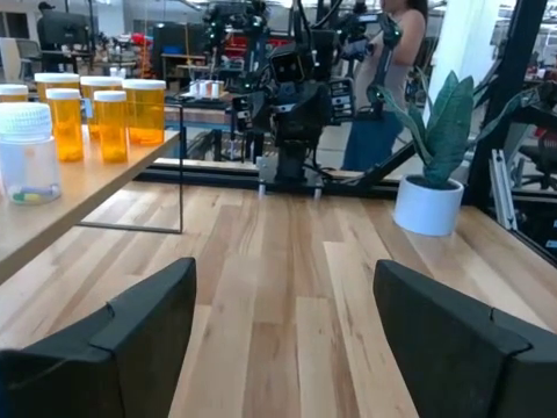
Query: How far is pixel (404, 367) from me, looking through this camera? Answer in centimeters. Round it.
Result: The camera is 9 cm from pixel (404, 367).
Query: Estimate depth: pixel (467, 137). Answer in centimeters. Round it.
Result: 56 cm from the camera.
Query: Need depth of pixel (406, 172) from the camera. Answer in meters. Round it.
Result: The depth is 0.75 m.
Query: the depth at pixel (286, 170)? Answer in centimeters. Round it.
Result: It's roughly 74 cm from the lens.
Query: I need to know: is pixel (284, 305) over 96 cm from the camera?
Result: No.
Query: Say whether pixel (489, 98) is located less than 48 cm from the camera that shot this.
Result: No.
